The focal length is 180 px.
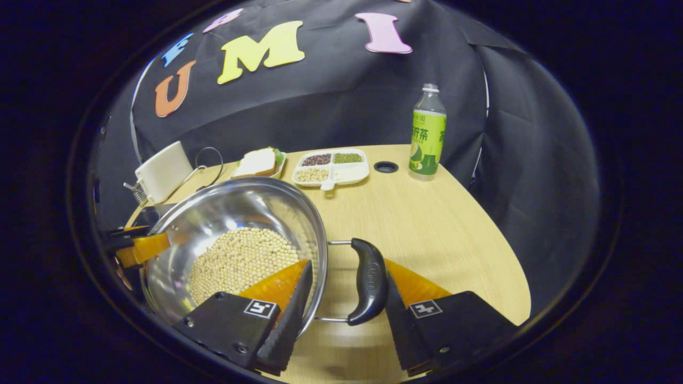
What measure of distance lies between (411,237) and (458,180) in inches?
26.26

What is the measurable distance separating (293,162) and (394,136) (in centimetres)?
38.9

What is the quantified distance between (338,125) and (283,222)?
0.479m

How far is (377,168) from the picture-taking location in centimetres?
36.9

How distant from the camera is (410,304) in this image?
66 mm

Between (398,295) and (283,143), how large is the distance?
63.4 cm

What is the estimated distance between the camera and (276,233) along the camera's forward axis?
0.219m

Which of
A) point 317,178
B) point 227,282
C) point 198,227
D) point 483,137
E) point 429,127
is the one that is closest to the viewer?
point 227,282

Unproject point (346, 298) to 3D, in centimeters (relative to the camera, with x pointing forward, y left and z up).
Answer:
(15.0, -0.4, -12.2)

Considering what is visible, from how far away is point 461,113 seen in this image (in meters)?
0.483

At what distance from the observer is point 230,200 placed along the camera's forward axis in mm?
223

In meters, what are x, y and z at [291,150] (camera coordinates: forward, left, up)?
(0.606, 0.193, 0.198)

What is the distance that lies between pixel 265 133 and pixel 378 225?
55.9 cm

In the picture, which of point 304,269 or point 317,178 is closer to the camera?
point 304,269

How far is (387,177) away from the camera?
0.339 meters

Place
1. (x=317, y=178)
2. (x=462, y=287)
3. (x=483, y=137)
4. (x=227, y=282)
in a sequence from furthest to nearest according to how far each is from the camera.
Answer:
(x=483, y=137), (x=317, y=178), (x=227, y=282), (x=462, y=287)

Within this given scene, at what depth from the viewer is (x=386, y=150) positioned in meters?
0.452

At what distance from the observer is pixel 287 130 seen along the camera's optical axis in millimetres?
556

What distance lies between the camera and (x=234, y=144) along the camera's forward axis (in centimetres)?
56.2

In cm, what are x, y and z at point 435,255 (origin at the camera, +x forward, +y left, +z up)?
(17.9, -11.5, -8.4)

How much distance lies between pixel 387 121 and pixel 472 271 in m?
0.578

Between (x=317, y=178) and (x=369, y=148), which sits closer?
(x=317, y=178)

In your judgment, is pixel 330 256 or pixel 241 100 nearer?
pixel 330 256
